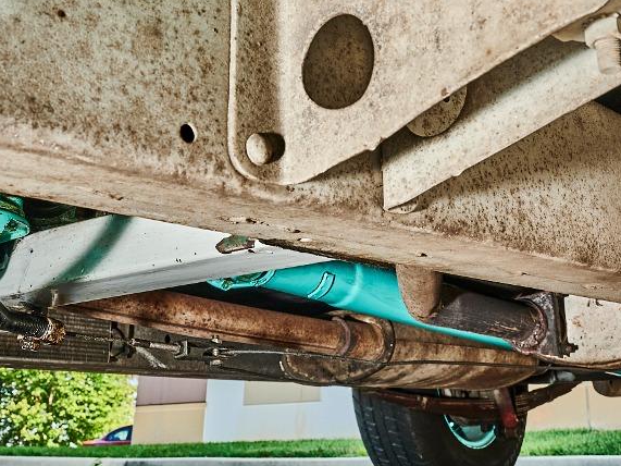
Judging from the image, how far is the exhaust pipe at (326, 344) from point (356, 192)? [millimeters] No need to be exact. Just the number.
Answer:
685
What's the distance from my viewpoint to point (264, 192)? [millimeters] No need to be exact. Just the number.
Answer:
953
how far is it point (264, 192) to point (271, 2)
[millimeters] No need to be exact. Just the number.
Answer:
180
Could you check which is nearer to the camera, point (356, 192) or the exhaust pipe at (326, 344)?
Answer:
point (356, 192)
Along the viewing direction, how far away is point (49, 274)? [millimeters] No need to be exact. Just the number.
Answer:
1318
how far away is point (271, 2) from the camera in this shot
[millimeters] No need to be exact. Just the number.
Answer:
1014
